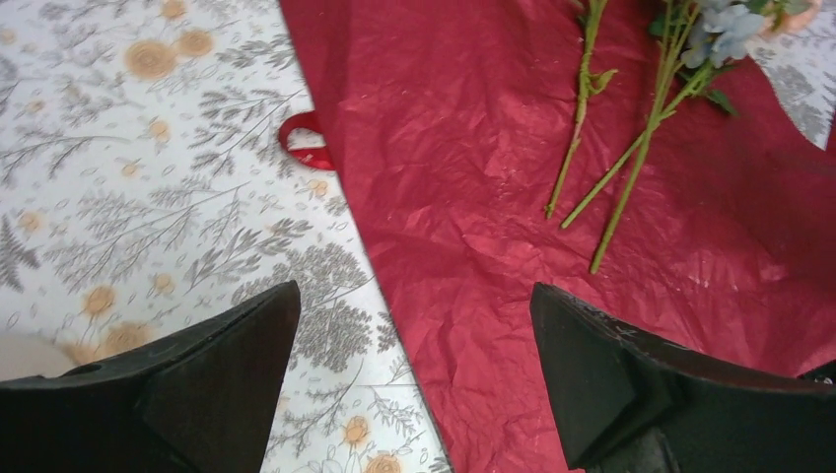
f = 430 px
[request] Suppose I rotate this shot 90° clockwise to make it portrait. Will the ribbon strip at [314, 157] sit higher or lower in the frame than the flower stem at [588, 89]?
[reply] higher
[request] Taking leftward in the camera view as positive, is the sideways position of the flower stem at [588, 89] minus that of the gripper negative or positive?
[reply] negative
[request] With the picture turned half a revolution, where would the ribbon strip at [314, 157] lie relative to the gripper, left or right?
[reply] right
